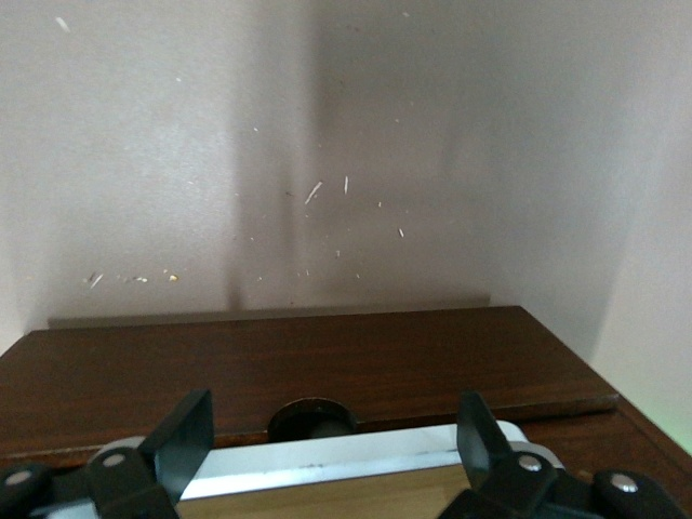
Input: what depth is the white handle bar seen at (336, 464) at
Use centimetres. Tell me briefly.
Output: The white handle bar seen at (336, 464) is at a depth of 13.5 cm.
